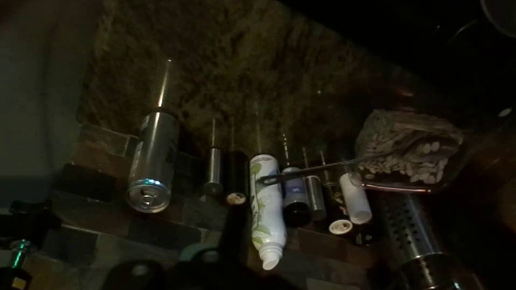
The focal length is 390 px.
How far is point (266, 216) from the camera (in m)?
0.590
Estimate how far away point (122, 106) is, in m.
0.591
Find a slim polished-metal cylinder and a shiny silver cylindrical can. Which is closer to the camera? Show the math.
Slim polished-metal cylinder: pixel (212, 185), depth: about 61.0 cm
Shiny silver cylindrical can: pixel (150, 180), depth: about 50.0 cm
Comparison: 50.0 < 61.0
Closer to the camera: shiny silver cylindrical can
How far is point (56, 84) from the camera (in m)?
0.636
